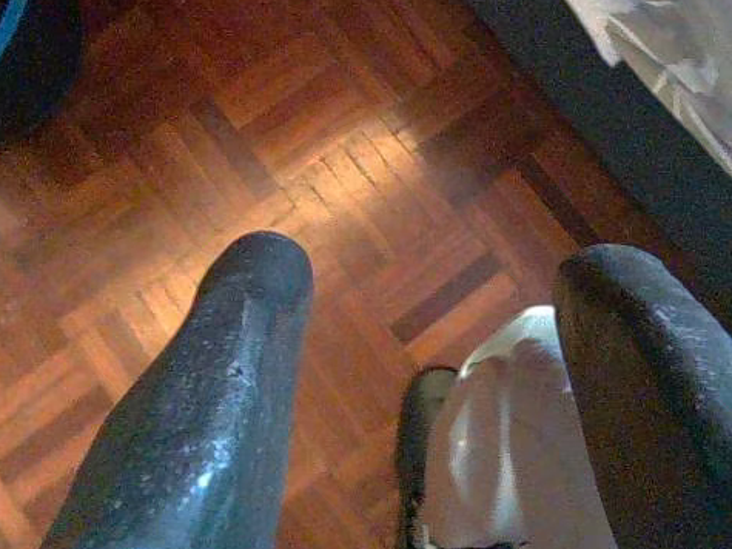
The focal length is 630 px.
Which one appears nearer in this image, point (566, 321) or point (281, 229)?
point (566, 321)

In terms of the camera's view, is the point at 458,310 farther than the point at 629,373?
Yes

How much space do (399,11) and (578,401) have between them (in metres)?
0.61

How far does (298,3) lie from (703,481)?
26.17 inches

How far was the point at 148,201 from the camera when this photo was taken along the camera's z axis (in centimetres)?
63.6

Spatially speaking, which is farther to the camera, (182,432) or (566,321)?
(566,321)

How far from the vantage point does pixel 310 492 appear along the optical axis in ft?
1.99

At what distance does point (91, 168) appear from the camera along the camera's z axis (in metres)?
0.64

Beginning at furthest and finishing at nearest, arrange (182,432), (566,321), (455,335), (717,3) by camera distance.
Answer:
(455,335) → (717,3) → (566,321) → (182,432)

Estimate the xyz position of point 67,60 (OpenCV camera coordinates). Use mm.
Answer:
(-286, -205, 591)

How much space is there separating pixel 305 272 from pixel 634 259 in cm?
5.0

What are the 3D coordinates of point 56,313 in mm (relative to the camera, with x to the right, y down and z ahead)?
(-309, 39, 632)

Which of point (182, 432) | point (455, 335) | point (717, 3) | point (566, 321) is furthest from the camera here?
point (455, 335)

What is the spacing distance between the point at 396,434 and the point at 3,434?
0.38 m

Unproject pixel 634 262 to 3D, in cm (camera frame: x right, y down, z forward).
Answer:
(3.9, -0.2, 8.7)

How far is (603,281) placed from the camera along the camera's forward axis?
0.286 feet

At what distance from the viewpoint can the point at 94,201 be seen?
2.095ft

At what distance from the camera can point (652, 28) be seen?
15.98 inches

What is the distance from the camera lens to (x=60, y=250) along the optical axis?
0.64m

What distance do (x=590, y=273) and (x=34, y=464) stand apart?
0.66m

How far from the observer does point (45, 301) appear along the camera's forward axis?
0.63 meters

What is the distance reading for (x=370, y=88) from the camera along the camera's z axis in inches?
24.99

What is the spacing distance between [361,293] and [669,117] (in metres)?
0.32
